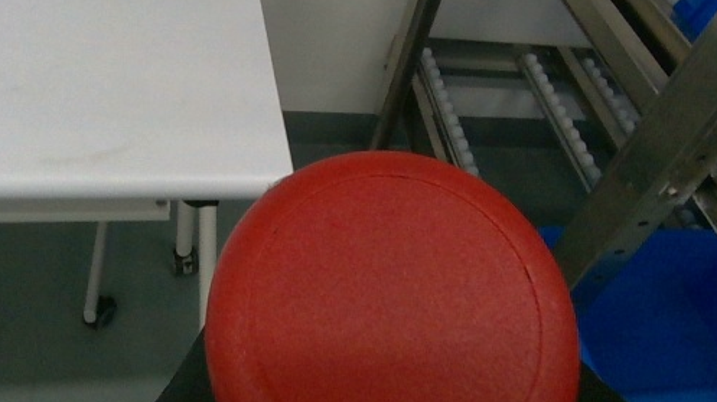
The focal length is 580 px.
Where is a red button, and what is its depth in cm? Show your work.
Location: (393, 311)
Edges: (209, 304), (570, 304)
Size in the image = 570 - 209 = 361 px
True size ≈ 3.9 cm
Depth = focal length * true size / size in the image = 580 * 3.9 / 361 = 6.3 cm
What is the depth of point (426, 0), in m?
1.122
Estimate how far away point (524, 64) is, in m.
1.422
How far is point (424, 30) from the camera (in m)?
1.173
